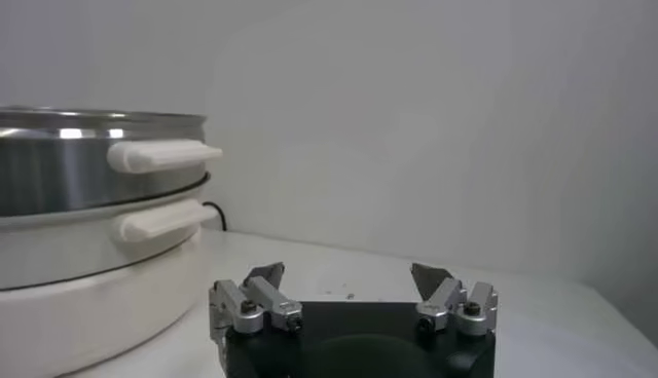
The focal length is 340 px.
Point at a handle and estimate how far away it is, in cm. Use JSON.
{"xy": [145, 156], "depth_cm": 25.5}
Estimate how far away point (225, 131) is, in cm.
61.6
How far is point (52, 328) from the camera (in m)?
0.260
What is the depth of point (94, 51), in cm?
66.0
